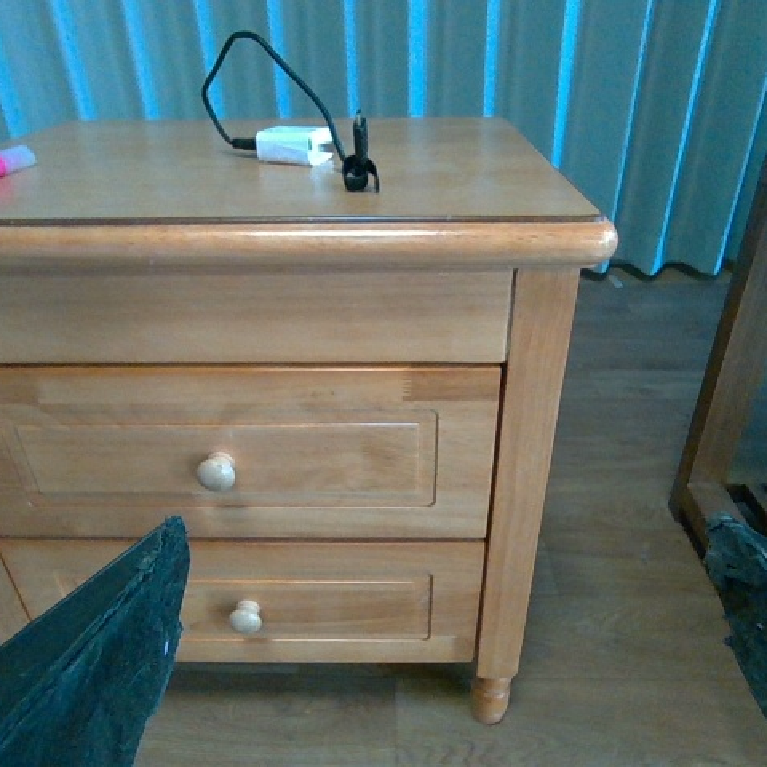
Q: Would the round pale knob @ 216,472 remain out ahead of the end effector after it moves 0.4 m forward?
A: No.
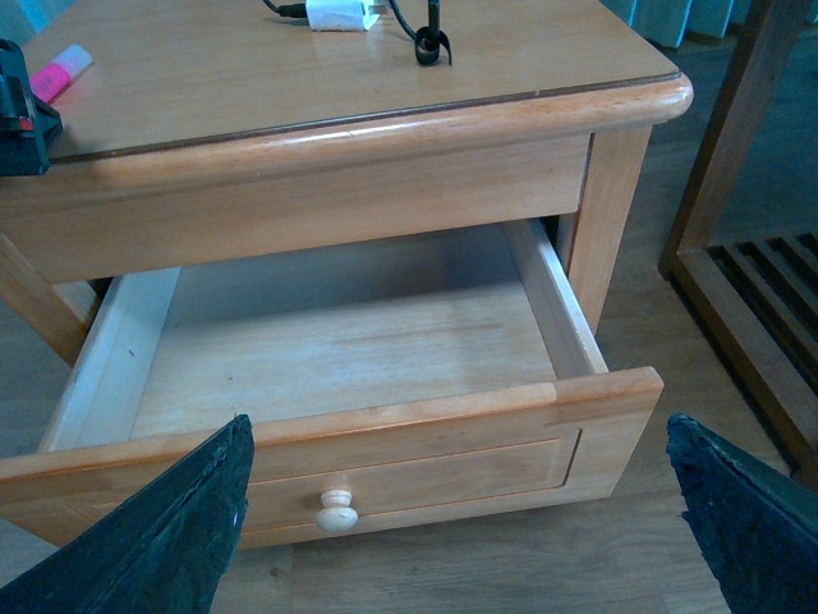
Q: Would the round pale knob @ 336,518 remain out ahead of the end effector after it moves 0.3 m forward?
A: No.
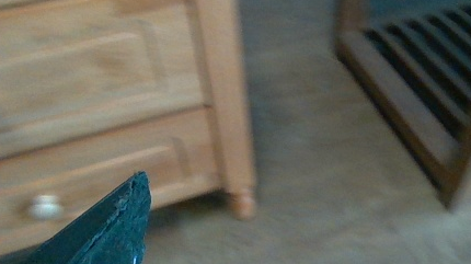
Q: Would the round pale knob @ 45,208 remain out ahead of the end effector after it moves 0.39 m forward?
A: No.
